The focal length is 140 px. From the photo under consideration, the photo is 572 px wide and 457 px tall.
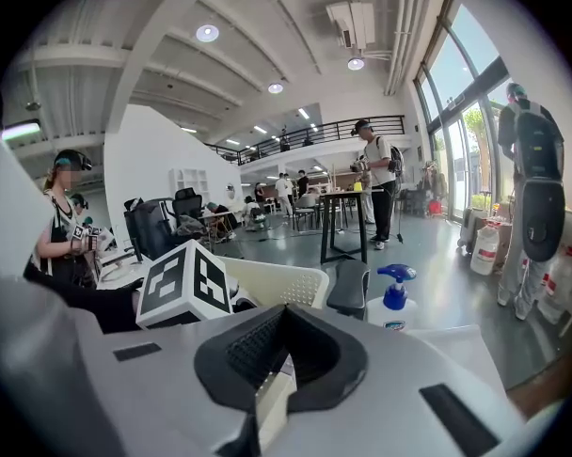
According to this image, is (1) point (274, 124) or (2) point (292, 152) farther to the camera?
(1) point (274, 124)

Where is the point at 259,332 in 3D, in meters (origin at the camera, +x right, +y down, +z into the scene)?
(-0.017, 0.066, 0.077)

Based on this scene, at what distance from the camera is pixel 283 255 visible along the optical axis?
1.891 meters

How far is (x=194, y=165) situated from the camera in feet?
10.567

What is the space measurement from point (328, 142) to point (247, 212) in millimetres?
3969

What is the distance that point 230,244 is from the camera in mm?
2635

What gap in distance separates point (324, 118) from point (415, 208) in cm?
465.2

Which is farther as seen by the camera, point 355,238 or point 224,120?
point 224,120

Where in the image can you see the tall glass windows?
(460, 134)

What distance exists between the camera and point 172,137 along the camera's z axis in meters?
2.592

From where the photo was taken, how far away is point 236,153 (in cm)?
658.6

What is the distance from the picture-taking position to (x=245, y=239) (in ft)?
9.549

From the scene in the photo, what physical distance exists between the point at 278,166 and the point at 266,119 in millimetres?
2546

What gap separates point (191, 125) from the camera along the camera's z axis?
5363 mm

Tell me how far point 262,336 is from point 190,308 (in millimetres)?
56

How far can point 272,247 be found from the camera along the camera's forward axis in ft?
7.366

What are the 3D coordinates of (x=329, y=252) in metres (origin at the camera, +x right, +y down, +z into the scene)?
(0.538, 0.294, 1.684)

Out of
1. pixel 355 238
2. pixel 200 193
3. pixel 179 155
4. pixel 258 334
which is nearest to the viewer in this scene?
pixel 258 334
